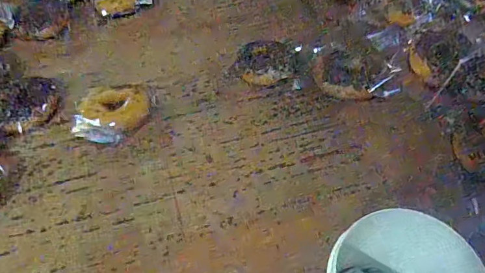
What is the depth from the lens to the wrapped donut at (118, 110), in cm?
53.4
